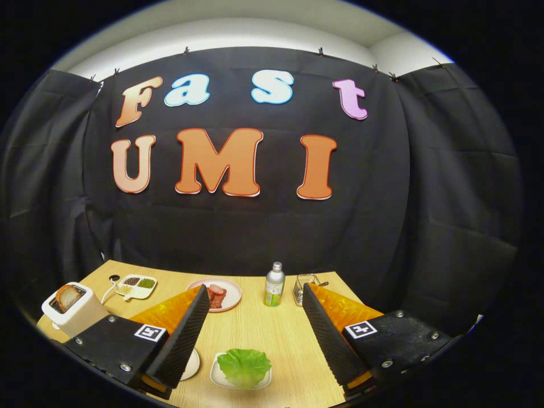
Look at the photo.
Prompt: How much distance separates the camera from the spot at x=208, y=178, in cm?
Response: It's 78.4cm away.

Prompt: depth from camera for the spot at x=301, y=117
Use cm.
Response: The depth is 77.9cm.

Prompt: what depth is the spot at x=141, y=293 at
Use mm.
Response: Approximately 476mm.

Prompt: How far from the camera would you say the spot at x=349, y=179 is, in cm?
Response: 84.3cm or so.

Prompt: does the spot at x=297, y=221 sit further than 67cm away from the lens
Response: yes

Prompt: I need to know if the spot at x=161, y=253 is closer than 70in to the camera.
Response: yes

